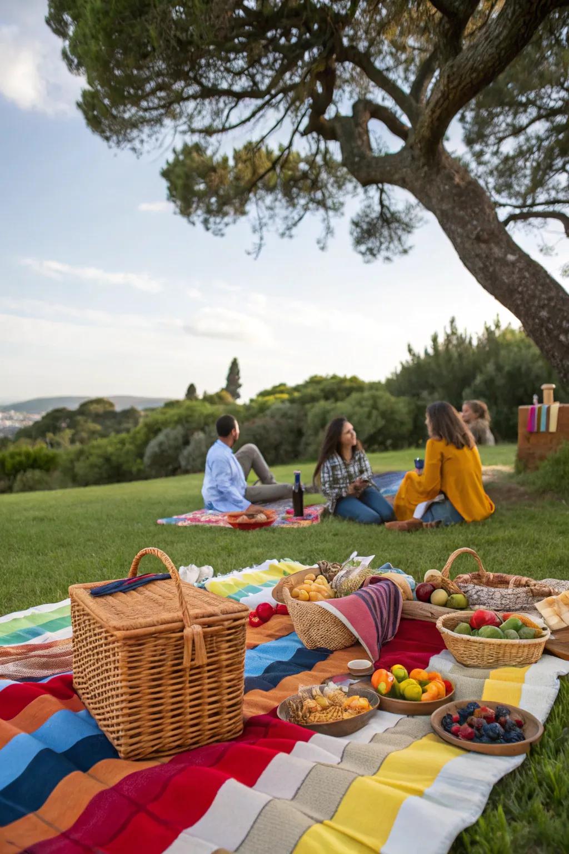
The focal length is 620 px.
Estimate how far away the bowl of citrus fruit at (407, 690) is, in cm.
227.7
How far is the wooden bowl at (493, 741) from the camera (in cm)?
195.7
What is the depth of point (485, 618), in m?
2.670
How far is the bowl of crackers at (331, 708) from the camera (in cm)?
216.2
